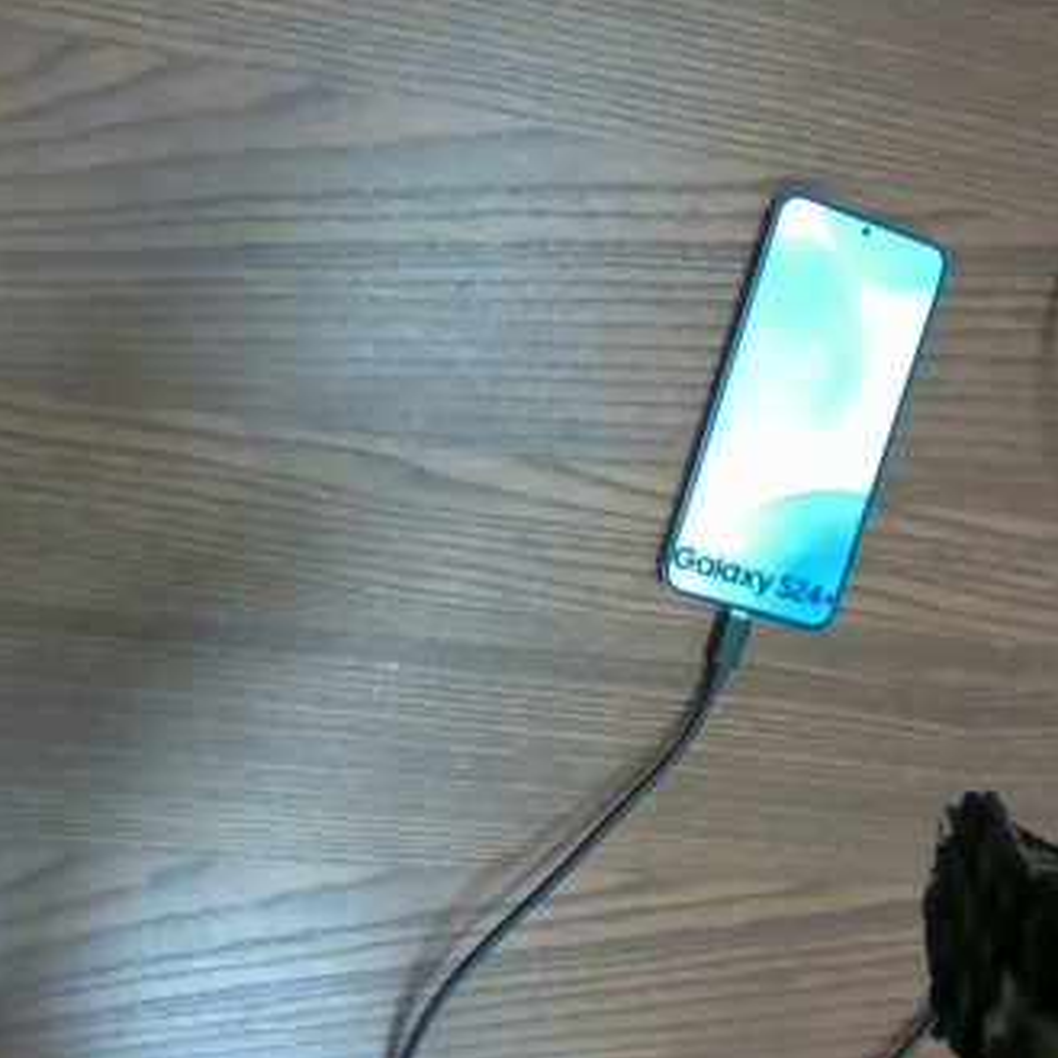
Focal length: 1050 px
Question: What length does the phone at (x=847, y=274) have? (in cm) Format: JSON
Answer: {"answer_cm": 15.6}

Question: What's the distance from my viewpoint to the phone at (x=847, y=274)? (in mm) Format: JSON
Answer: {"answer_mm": 398}

